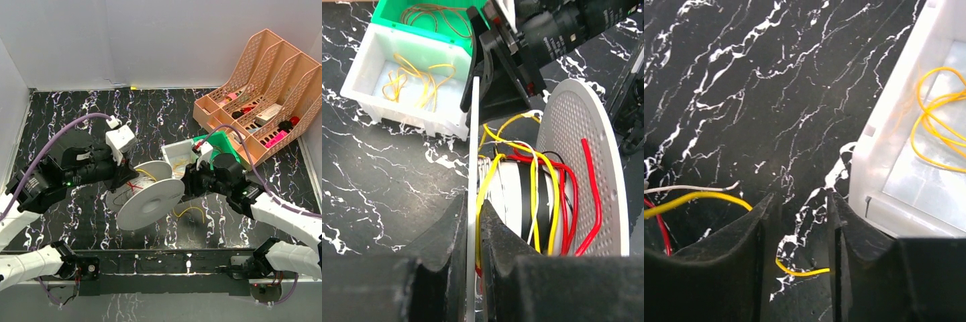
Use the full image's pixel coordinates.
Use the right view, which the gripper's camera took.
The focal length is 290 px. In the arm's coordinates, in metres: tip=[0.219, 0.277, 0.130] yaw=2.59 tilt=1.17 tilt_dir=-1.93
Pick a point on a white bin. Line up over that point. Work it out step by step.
White bin: at (881, 134)
Spot straight below the gripper: (861, 214)
Offset right in the image ≈ 0.035 m
Offset up in the image ≈ 0.042 m
Image right, in the arm's axes = (cos(yaw), sin(yaw)) = (cos(2.59), sin(2.59)) = (-0.852, 0.524)
Image up, in the arm's axes = (-sin(yaw), cos(yaw)) = (-0.524, -0.852)
Move = offset right * image right + offset up * image up = 0.035 * (-0.852, 0.524) + 0.042 * (-0.524, -0.852) = (-0.052, -0.017) m
New position = tip + move = (0.219, 0.277) + (-0.052, -0.017) = (0.167, 0.260) m
Length of the move = sqrt((-0.052)^2 + (-0.017)^2) = 0.055 m
Lined up to begin with (within 0.02 m)? 0.055 >= 0.02, so no
